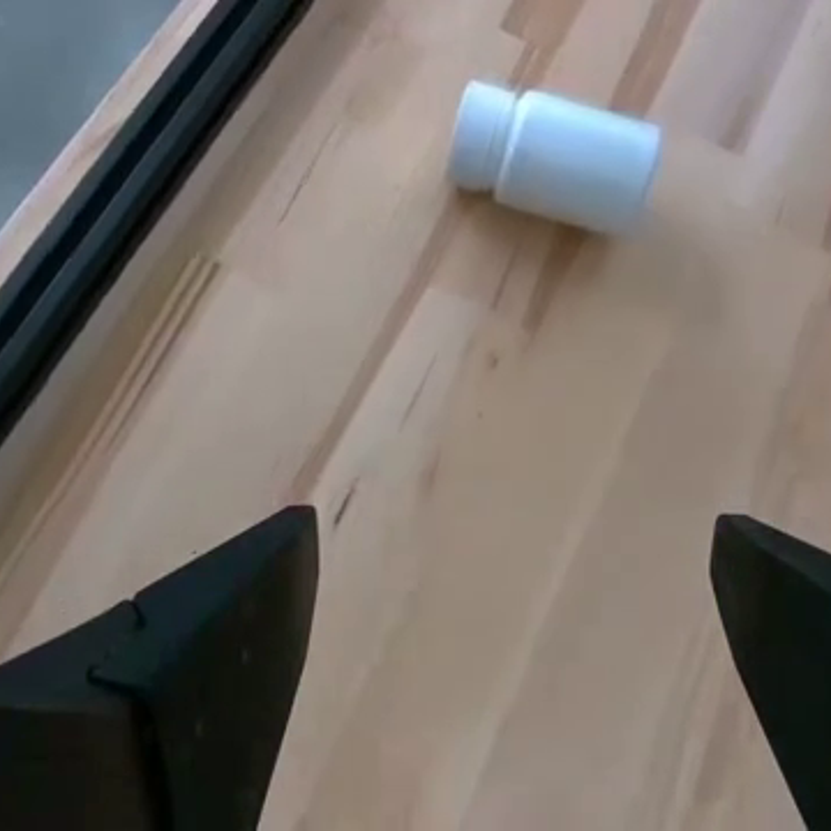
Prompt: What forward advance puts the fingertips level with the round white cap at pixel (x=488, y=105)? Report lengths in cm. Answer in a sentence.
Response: In the gripper's forward direction, the gap from the tips to the round white cap at pixel (x=488, y=105) measures 17.8 centimetres.

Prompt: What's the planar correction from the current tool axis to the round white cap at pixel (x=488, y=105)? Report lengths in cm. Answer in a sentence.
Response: In the gripper frame, pointing the fingers straight at the round white cap at pixel (x=488, y=105) calls for a shift of 0.2 centimetres left and 7.1 centimetres up.

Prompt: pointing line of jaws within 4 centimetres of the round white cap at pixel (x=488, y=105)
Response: nope

